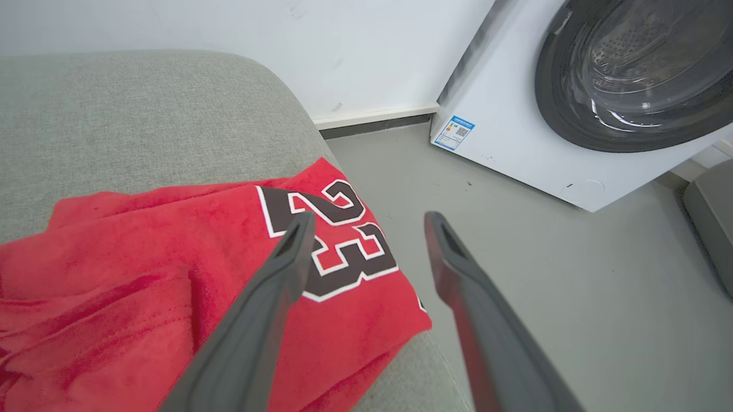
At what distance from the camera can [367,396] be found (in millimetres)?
154

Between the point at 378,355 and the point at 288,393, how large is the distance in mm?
50

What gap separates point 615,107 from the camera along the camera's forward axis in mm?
629

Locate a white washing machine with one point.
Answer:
[572, 85]

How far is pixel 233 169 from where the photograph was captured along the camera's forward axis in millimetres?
222

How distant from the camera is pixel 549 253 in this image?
80.4cm

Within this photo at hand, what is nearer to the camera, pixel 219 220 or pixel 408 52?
pixel 219 220

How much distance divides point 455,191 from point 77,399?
0.93 metres

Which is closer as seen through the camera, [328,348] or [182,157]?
[328,348]

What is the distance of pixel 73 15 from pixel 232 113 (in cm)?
30.9

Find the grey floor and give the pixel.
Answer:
[544, 258]

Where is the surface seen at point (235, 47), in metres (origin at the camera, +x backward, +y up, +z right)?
(-0.472, 0.265, -0.222)

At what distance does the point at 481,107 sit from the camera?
0.81 m

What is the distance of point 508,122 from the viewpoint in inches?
32.57

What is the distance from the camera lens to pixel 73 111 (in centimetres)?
20.2

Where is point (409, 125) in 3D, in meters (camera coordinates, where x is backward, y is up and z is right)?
(-1.027, 0.286, 0.160)

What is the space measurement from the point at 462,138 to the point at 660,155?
1.726 feet

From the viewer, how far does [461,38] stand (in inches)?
28.99

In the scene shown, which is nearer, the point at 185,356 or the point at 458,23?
the point at 185,356

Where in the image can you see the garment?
(143, 286)
